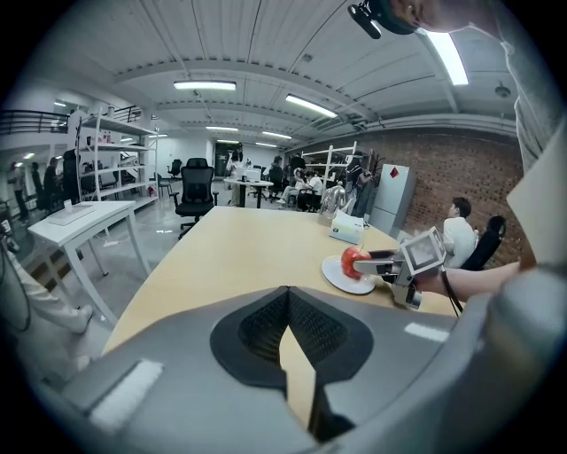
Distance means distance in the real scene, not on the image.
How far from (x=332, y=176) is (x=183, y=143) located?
5.814 m

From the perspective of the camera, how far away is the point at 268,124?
4264mm

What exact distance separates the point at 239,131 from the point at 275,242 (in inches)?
234.78

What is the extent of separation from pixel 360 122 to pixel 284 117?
215.8 cm

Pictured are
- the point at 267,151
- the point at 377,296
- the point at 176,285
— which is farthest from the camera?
the point at 267,151

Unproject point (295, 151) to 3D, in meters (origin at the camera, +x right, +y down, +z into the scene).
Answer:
(0.414, -3.096, 5.248)

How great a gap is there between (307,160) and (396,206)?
12.723 ft

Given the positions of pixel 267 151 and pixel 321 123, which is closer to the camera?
pixel 321 123

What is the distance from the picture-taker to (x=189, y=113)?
3030 mm

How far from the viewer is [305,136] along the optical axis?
16.424 feet

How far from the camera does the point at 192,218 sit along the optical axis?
227.0 cm

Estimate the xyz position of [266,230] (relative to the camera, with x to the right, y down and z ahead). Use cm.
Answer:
(-7.7, 2.7, 52.6)

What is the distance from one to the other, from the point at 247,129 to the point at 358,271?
5898 millimetres

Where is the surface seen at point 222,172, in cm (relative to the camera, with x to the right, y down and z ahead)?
(-264.2, -217.6, 511.7)

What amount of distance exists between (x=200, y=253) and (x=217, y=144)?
6.057 metres

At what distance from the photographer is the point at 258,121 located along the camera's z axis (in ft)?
13.280

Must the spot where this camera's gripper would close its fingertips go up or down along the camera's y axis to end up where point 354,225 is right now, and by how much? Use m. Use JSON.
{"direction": "up", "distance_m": 0.047}

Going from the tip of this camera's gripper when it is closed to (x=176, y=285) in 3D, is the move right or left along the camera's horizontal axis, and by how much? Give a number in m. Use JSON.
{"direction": "left", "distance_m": 0.232}

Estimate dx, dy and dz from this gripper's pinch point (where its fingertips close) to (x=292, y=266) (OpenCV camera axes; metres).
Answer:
(0.011, 0.060, 0.238)

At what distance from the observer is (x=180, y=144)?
4.091 meters

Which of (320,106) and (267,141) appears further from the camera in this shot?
(267,141)

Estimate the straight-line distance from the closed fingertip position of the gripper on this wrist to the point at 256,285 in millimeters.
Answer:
192

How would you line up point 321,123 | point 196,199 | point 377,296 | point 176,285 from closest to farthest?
1. point 176,285
2. point 377,296
3. point 196,199
4. point 321,123

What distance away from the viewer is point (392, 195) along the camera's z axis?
76.12 inches

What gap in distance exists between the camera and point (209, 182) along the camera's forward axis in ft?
5.932

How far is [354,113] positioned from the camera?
100.11 inches
